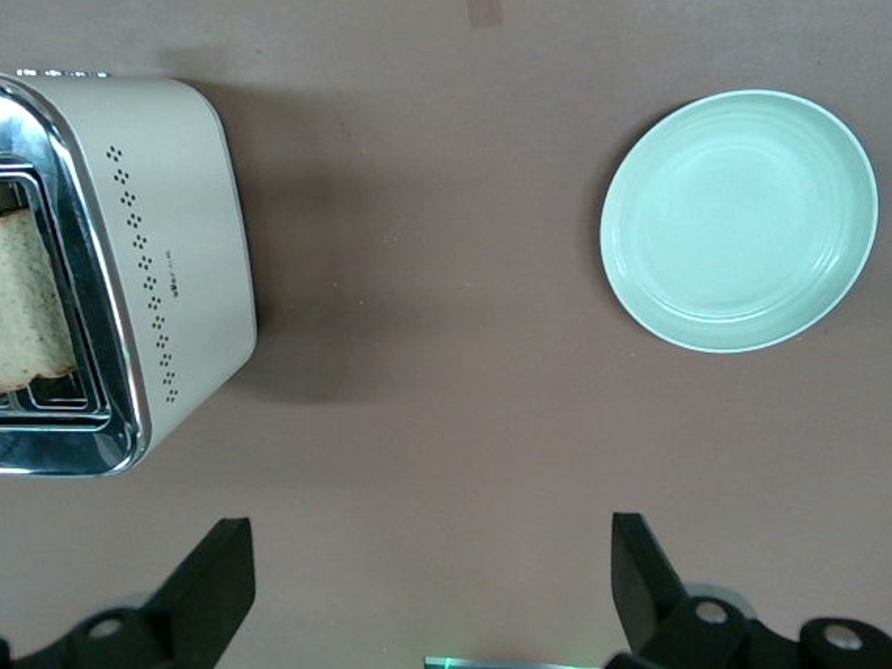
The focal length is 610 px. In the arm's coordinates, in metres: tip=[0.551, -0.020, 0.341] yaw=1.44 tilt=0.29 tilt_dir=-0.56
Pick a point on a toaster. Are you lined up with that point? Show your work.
Toaster: pixel (116, 160)
Going straight down, the gripper lands at: (512, 229)
Offset right in the image ~ -0.222 m
Offset up in the image ~ 0.076 m
Image right, in the arm's axes = (cos(yaw), sin(yaw)) = (cos(1.44), sin(1.44)) = (0.130, 0.991)
Image up, in the arm's axes = (-sin(yaw), cos(yaw)) = (-0.991, 0.130)
Move = offset right * image right + offset up * image up = -0.222 * (0.130, 0.991) + 0.076 * (-0.991, 0.130) = (-0.104, -0.210) m
New position = tip + move = (0.551, -0.020) + (-0.104, -0.210) = (0.447, -0.230) m
Distance to move = sqrt((-0.104)**2 + (-0.210)**2) = 0.234 m
Lined up (within 0.02 m)? 0.234 >= 0.02, so no
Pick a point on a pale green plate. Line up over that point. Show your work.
Pale green plate: pixel (739, 215)
Going straight down, the gripper lands at: (512, 229)
Offset right in the image ~ 0.173 m
Offset up in the image ~ 0.013 m
Image right, in the arm's axes = (cos(yaw), sin(yaw)) = (cos(1.44), sin(1.44)) = (0.130, 0.991)
Image up, in the arm's axes = (-sin(yaw), cos(yaw)) = (-0.991, 0.130)
Move = offset right * image right + offset up * image up = 0.173 * (0.130, 0.991) + 0.013 * (-0.991, 0.130) = (0.010, 0.173) m
New position = tip + move = (0.551, -0.020) + (0.010, 0.173) = (0.561, 0.153) m
Distance to move = sqrt(0.010**2 + 0.173**2) = 0.173 m
Lined up to begin with (within 0.02 m)? 0.173 >= 0.02, so no
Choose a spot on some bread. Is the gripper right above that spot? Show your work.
Bread: pixel (19, 332)
Going straight down, the gripper lands at: (512, 229)
Offset right in the image ~ -0.273 m
Offset up in the image ~ -0.016 m
Image right, in the arm's axes = (cos(yaw), sin(yaw)) = (cos(1.44), sin(1.44)) = (0.130, 0.991)
Image up, in the arm's axes = (-sin(yaw), cos(yaw)) = (-0.991, 0.130)
Move = offset right * image right + offset up * image up = -0.273 * (0.130, 0.991) + (-0.016) * (-0.991, 0.130) = (-0.020, -0.273) m
New position = tip + move = (0.551, -0.020) + (-0.020, -0.273) = (0.531, -0.293) m
Distance to move = sqrt((-0.020)**2 + (-0.273)**2) = 0.274 m
Lined up (within 0.02 m)? 0.274 >= 0.02, so no
